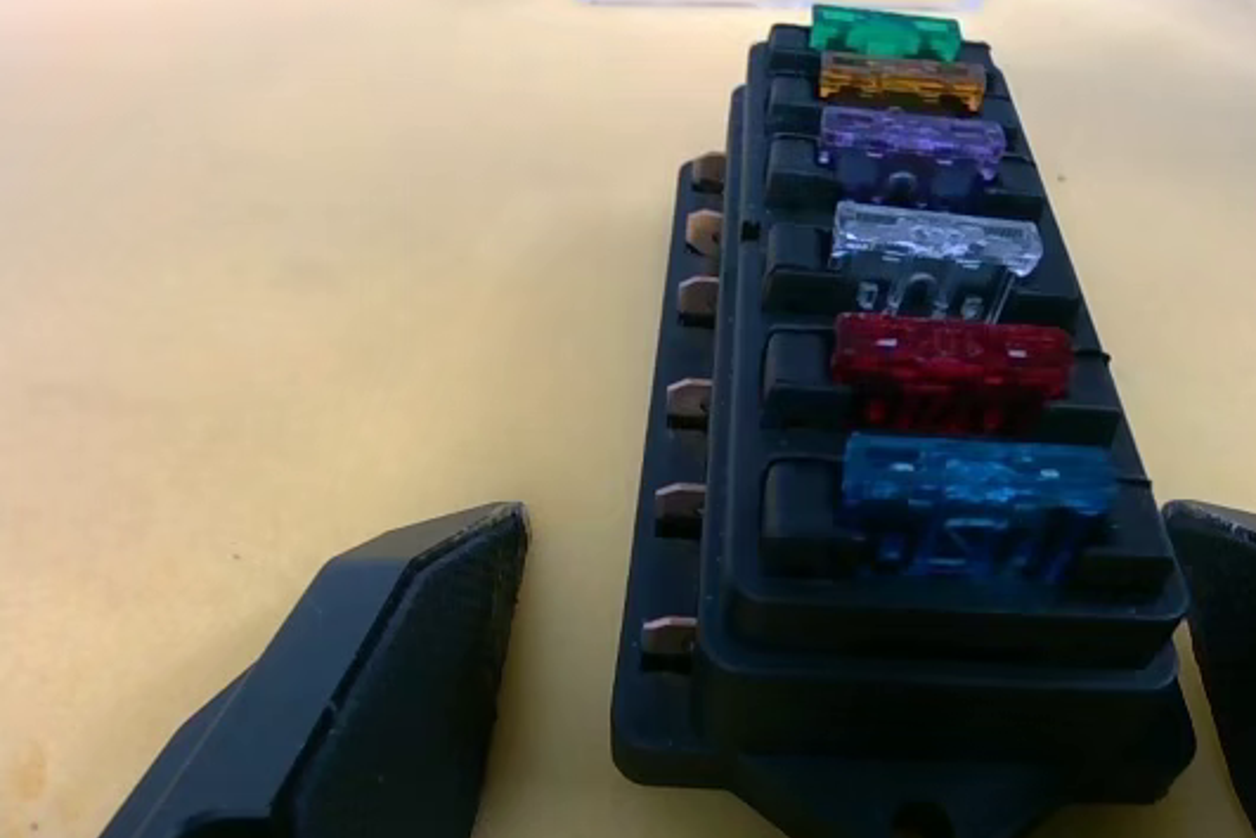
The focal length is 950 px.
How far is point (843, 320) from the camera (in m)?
0.09
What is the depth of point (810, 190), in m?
0.11
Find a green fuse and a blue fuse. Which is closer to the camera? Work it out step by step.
Green fuse: pixel (838, 29), depth ≈ 13.7 cm
Blue fuse: pixel (942, 507), depth ≈ 7.4 cm
Compare the depths: 7.4 < 13.7
Closer to the camera: blue fuse
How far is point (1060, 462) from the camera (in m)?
0.08
